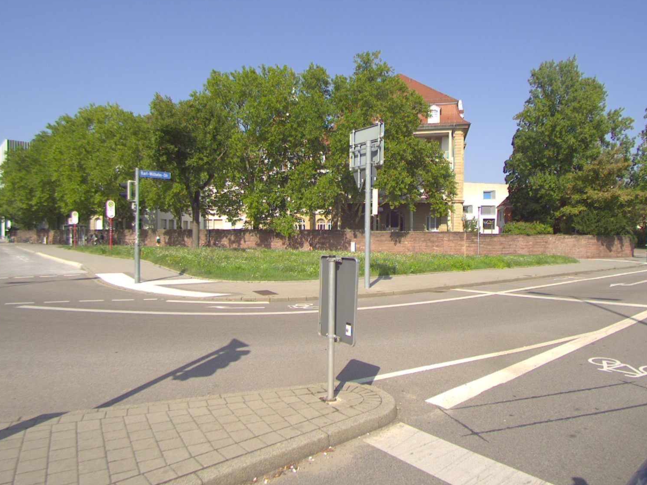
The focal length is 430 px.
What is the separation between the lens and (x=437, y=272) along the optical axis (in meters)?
19.5

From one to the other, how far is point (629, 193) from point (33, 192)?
67.5m

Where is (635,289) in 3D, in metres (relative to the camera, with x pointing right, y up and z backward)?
(10.35, -1.50, -14.31)

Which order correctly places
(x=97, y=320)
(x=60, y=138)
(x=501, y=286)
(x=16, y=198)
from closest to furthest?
(x=97, y=320) < (x=501, y=286) < (x=60, y=138) < (x=16, y=198)

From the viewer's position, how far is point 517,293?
13.4 meters

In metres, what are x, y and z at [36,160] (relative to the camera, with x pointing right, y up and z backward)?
(-38.67, 10.61, -57.46)

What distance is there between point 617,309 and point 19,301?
13602 millimetres

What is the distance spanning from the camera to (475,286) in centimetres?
1531

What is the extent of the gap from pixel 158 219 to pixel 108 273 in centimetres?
6086

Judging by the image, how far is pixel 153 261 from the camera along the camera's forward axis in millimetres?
19364

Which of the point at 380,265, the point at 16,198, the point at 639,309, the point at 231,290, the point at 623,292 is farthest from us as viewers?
the point at 16,198

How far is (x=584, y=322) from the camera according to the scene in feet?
27.1

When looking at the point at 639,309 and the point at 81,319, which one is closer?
the point at 81,319

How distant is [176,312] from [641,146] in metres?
51.9

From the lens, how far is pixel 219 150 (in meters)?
30.2

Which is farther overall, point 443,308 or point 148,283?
point 148,283

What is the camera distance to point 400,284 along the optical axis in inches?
570

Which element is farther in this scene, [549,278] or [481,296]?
[549,278]

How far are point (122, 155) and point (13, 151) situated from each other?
20.5 metres

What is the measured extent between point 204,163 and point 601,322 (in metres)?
23.8

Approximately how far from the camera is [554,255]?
112 ft

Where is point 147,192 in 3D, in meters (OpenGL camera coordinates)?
(-18.83, 5.10, -45.70)

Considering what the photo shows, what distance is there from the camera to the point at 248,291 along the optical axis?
12324 millimetres
